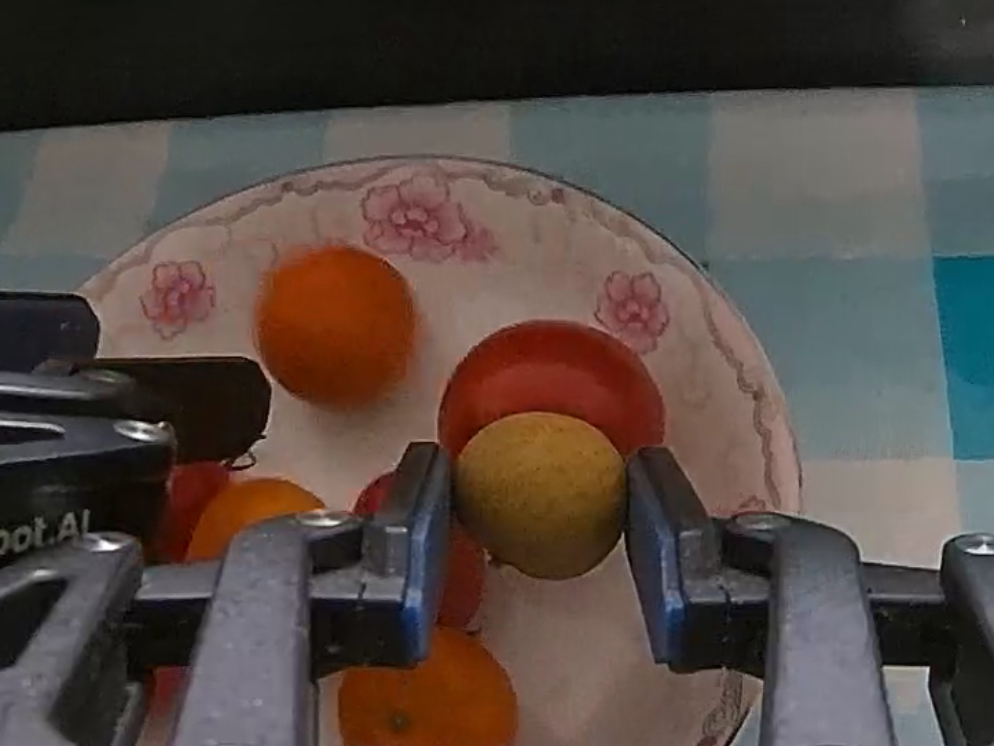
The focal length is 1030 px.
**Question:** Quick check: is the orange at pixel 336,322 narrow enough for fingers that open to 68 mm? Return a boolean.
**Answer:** true

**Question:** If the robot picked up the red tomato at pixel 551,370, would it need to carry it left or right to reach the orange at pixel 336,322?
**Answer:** left

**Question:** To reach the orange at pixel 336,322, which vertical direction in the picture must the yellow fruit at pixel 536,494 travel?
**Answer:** up

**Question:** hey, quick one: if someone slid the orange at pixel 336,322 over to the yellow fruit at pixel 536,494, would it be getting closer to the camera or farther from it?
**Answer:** closer

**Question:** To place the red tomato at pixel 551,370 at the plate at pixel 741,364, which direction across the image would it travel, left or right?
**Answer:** right

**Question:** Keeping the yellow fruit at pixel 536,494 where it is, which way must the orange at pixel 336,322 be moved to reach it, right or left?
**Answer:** right

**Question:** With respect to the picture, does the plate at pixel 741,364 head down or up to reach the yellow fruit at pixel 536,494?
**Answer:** down

